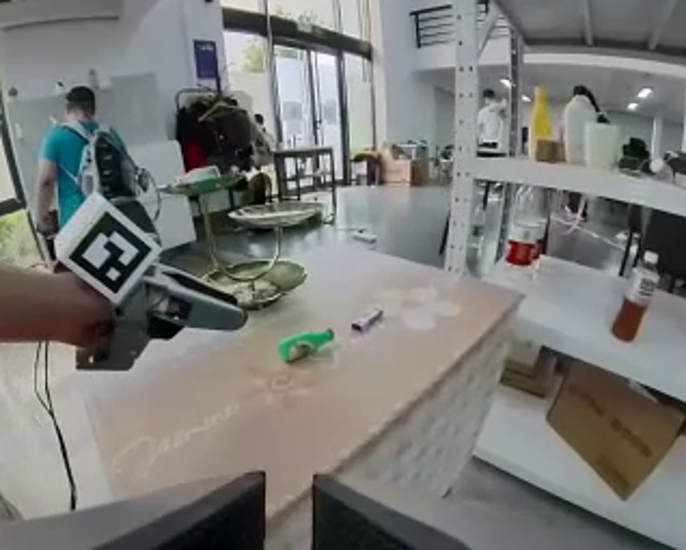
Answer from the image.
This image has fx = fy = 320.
The camera is separated from the point at column 231, row 486 by 8.4 cm.
The photo places the point at column 322, row 158 at a depth of 445.7 cm.
The point at column 363, row 238 has a depth from the camera of 278.1 cm.
The range from the camera to the point at column 400, row 456 is 43.0 cm.
The real-world distance between the point at column 281, row 121 and the point at column 322, row 158 is approximately 84.5 cm.
The point at column 244, row 454 lies at a distance from the point at column 363, row 238 of about 252.9 cm.
